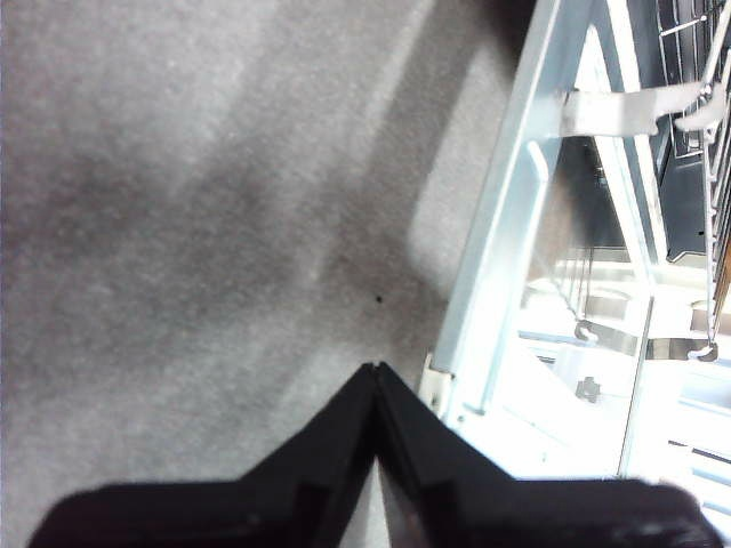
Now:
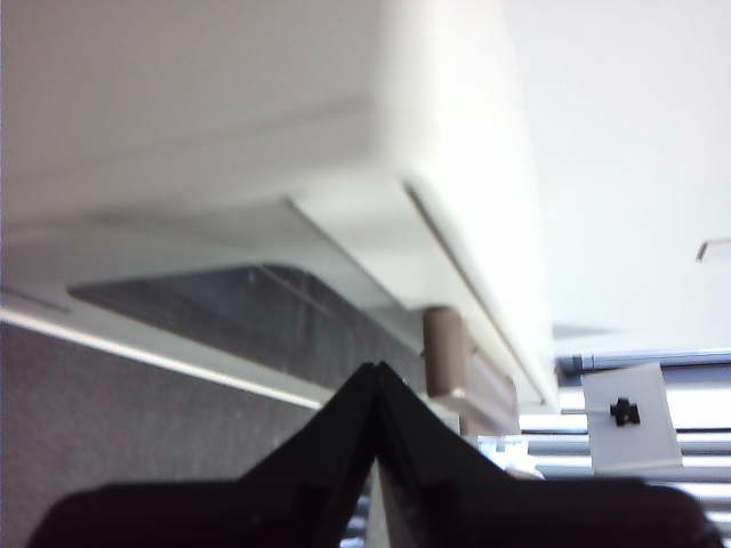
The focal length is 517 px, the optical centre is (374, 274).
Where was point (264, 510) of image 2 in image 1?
on the gripper
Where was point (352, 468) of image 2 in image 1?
on the gripper
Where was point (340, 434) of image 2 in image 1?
on the gripper
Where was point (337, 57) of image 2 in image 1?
out of view
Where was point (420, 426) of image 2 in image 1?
on the gripper
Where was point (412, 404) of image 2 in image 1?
on the gripper
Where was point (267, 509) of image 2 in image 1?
on the gripper
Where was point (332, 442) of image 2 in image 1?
on the gripper
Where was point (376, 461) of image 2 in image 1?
on the gripper
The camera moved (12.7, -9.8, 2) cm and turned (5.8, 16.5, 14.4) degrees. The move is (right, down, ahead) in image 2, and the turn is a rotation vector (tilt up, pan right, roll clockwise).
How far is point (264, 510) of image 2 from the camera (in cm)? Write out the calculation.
In image 1: it moves with the camera, so can't triangulate
Estimated depth ~ 5.4 cm
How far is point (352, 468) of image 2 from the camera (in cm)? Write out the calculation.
In image 1: it moves with the camera, so can't triangulate
Estimated depth ~ 9.2 cm
